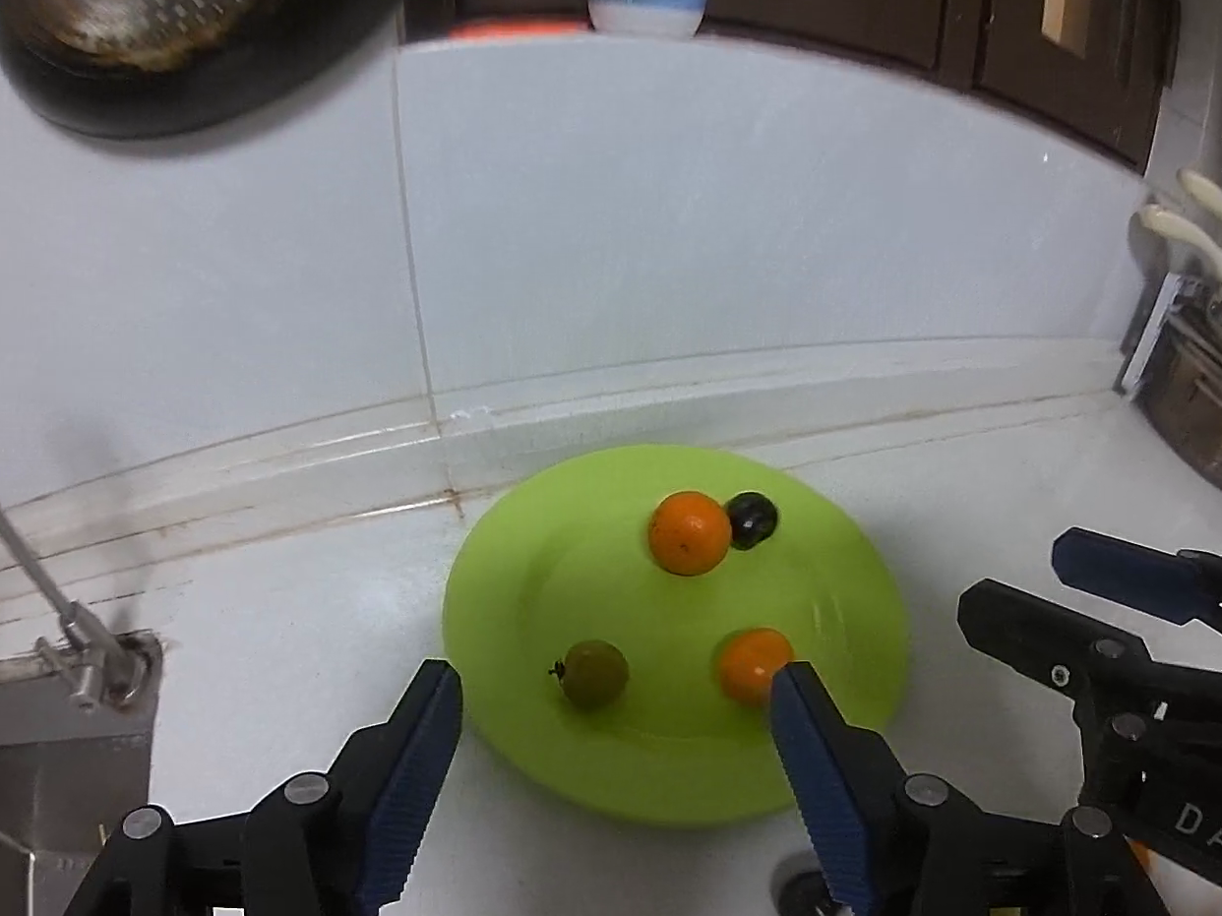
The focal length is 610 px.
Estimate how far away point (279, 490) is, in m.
0.302
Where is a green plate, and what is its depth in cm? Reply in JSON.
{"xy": [554, 566], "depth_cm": 30.0}
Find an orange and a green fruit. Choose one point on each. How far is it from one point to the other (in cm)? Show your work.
Orange: at (691, 530), depth ≈ 27.9 cm
Green fruit: at (592, 673), depth ≈ 23.6 cm
Offset in the image plane ≈ 7.1 cm
Depth offset = 27.9 - 23.6 = 4.3 cm
Total distance = sqrt(offset in the image plane^2 + depth offset^2) = sqrt(7.1^2 + 4.3^2) = 8.3 cm
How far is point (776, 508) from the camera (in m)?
0.324
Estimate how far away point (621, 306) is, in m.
0.312
